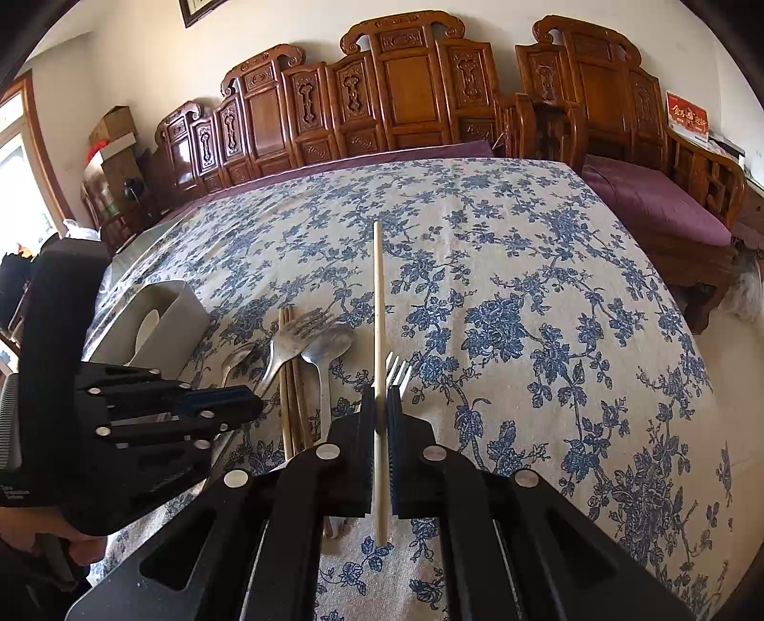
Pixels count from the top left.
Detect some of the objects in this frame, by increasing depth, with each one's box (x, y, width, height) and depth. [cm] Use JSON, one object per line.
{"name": "metal fork", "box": [254, 309, 84, 89], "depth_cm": 21.7}
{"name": "metal spoon", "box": [302, 324, 51, 117], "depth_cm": 22.3}
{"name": "metal spoon", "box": [221, 343, 34, 44], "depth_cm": 24.3}
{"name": "carved wooden sofa", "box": [147, 11, 438, 194], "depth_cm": 89.0}

